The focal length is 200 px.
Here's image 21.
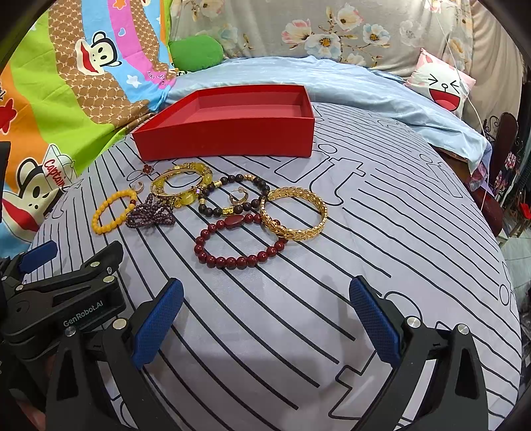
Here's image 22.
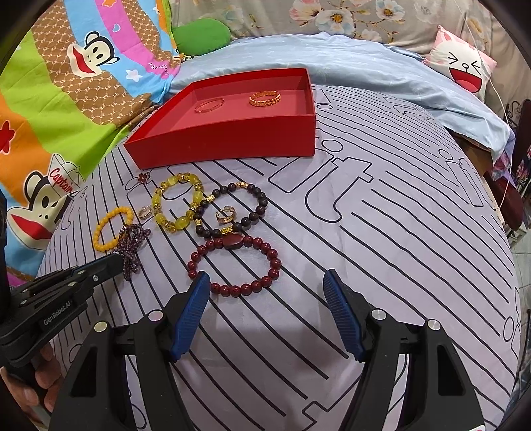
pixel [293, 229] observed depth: 6.4 inches
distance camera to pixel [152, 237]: 7.1 inches
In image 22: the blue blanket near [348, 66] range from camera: 14.5 inches
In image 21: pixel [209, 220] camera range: 6.9 inches
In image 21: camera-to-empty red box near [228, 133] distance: 8.5 inches
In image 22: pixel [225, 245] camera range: 6.2 inches
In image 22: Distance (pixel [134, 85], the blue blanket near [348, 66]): 23.2 inches
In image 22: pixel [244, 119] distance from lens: 7.0 inches
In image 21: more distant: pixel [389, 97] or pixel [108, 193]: pixel [389, 97]
